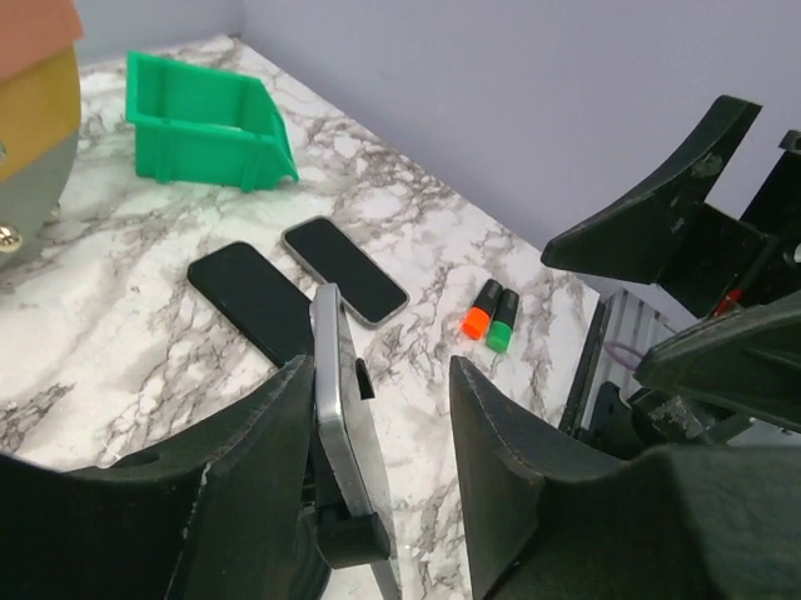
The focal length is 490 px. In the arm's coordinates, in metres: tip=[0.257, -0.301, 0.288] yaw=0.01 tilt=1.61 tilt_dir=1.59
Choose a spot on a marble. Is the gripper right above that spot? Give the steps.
Marble: pixel (118, 356)
Going straight down, the gripper lands at: (357, 406)
Error right in the picture: about -0.134 m
Error up in the picture: about 0.152 m
Picture right, in the arm's axes = (cos(yaw), sin(yaw)) = (cos(0.01), sin(0.01)) = (1.000, 0.010)
Picture up, in the arm's axes = (-sin(yaw), cos(yaw)) = (-0.010, 1.000)
Move = error right * picture right + error up * picture up = -0.134 * (1.000, 0.010) + 0.152 * (-0.010, 1.000) = (-0.136, 0.151) m
New position = tip + move = (0.257, -0.301) + (-0.136, 0.151) = (0.121, -0.150) m
Distance to move = sqrt((-0.136)^2 + 0.151^2) = 0.203 m
Lined up (within 0.02 m)? 0.203 >= 0.02, so no
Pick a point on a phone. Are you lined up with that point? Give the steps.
Phone: pixel (318, 244)
Going straight down, the gripper lands at: (357, 406)
Error right in the picture: about 0.008 m, ignoring height (the point only appears left of the landing spot because of the viewpoint)
Error up in the picture: about 0.339 m
Picture right, in the arm's axes = (cos(yaw), sin(yaw)) = (cos(0.01), sin(0.01)) = (1.000, 0.010)
Picture up, in the arm's axes = (-sin(yaw), cos(yaw)) = (-0.010, 1.000)
Move = error right * picture right + error up * picture up = 0.008 * (1.000, 0.010) + 0.339 * (-0.010, 1.000) = (0.005, 0.339) m
New position = tip + move = (0.257, -0.301) + (0.005, 0.339) = (0.262, 0.038) m
Distance to move = sqrt(0.005^2 + 0.339^2) = 0.339 m
Lined up (within 0.02 m)? 0.339 >= 0.02, so no
